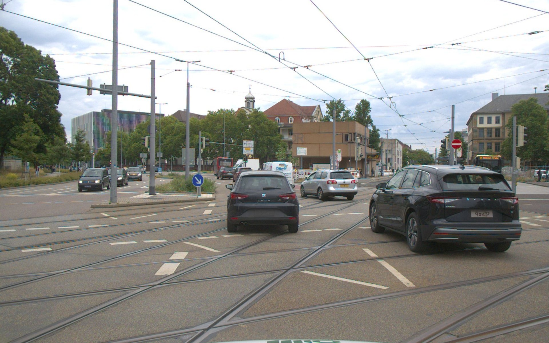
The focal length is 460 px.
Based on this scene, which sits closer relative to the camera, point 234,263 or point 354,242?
point 234,263

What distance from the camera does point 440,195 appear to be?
26.2 ft

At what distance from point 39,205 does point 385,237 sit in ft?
51.7

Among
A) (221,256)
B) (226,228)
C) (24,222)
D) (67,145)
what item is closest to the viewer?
(221,256)

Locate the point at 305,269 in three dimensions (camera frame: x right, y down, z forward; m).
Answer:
(0.41, 1.45, 6.95)

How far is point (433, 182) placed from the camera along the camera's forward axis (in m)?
8.49

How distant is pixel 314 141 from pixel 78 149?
33216mm

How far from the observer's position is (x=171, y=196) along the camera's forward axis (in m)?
24.6

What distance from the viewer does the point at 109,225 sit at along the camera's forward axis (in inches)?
486

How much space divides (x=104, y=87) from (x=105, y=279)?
70.7 feet

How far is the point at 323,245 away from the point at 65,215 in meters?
9.36

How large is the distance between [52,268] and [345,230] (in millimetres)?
6776

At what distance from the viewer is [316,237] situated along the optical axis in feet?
33.9

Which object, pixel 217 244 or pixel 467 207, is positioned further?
pixel 217 244

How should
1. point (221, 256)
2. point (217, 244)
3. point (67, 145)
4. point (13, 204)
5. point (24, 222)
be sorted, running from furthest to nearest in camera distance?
point (67, 145)
point (13, 204)
point (24, 222)
point (217, 244)
point (221, 256)

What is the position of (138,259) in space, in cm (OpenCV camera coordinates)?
(-235, 145, 773)

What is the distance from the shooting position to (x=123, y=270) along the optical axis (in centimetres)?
698

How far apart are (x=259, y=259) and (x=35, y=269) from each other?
3.42 meters

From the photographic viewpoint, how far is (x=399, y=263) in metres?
7.45

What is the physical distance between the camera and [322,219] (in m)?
13.8

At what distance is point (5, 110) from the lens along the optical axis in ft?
187

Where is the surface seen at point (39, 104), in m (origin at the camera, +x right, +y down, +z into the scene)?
(-31.07, -7.96, 59.98)

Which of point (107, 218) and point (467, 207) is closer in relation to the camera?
point (467, 207)
